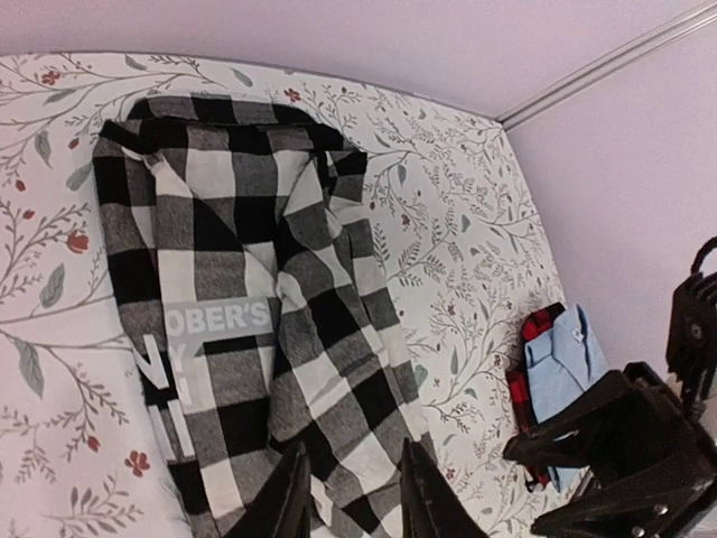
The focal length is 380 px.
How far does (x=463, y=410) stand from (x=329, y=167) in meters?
0.292

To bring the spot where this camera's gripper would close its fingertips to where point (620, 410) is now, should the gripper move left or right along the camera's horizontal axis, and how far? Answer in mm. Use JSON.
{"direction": "right", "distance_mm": 144}

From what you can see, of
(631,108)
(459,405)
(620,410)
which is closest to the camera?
(620,410)

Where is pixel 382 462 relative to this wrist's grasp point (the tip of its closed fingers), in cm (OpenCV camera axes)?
(2.1, 10.2, 17.6)

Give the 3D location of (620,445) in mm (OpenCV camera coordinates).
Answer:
(152, 104, 166)

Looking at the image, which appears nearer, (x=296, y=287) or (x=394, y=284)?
(x=296, y=287)

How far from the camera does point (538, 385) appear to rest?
1.422 feet

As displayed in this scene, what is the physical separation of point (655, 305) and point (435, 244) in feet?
1.641

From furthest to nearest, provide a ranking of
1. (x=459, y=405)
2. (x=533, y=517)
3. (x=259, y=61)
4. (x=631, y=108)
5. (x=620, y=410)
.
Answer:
(x=631, y=108) > (x=533, y=517) > (x=459, y=405) > (x=259, y=61) > (x=620, y=410)

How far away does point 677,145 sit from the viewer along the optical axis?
49.2cm

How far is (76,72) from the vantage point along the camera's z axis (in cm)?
22.9

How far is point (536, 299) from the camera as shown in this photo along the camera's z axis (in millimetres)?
567

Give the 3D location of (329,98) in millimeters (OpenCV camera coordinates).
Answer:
(-28, -186, 401)

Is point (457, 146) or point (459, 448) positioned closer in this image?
point (459, 448)

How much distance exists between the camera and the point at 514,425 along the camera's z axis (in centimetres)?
44.5

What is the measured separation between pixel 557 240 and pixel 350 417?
2.059ft

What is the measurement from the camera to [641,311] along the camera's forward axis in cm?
58.7

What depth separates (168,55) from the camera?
28.7cm

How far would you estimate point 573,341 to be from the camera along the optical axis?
0.464 meters

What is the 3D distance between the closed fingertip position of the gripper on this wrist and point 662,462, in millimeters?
145

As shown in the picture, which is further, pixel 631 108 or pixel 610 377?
pixel 631 108

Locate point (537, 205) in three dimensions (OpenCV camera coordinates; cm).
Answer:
(37.9, -12.1, 72.7)

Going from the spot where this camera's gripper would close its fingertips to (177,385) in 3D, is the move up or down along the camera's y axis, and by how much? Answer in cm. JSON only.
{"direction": "down", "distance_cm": 2.3}

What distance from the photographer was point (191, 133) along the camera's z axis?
0.259 meters

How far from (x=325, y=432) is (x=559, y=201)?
66.8 centimetres

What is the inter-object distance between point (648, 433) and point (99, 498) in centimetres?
31.9

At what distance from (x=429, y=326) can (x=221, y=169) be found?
0.839ft
